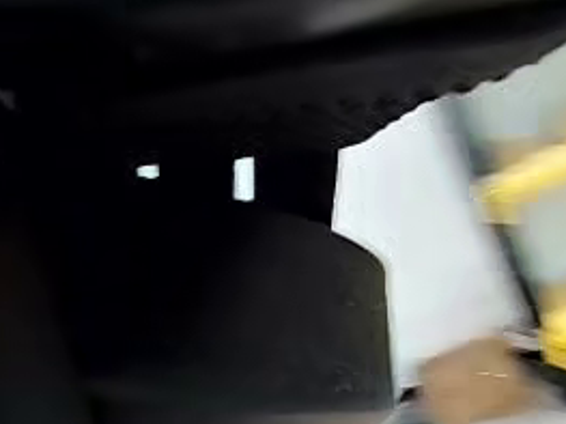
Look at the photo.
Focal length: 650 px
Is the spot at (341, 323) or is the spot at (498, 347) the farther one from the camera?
The spot at (498, 347).

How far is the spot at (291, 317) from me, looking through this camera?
0.089 m.

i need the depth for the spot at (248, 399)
0.079 m.

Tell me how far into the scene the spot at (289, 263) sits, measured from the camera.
0.092 m.

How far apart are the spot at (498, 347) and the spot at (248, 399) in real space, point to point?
1.780 m.

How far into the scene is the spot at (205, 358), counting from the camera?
0.077 m.

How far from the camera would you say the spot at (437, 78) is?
0.071 m.

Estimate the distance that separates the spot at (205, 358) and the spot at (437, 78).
0.038 m.

